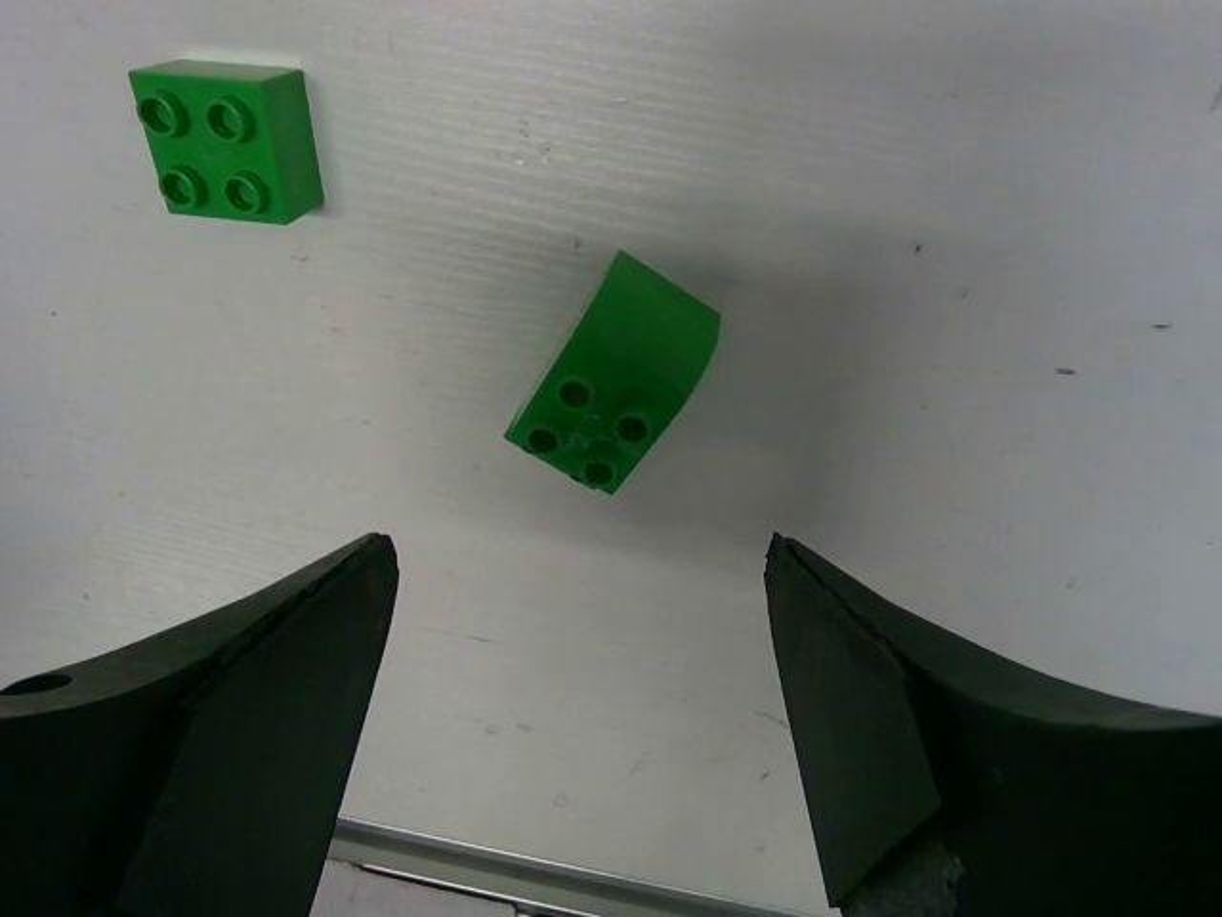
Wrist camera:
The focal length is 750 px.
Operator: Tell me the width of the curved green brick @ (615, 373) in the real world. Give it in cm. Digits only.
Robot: 3.0
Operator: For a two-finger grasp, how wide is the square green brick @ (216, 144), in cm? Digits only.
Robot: 3.7
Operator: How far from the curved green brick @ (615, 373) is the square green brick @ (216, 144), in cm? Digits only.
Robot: 10.5
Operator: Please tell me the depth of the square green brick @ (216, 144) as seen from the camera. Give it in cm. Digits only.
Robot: 16.9
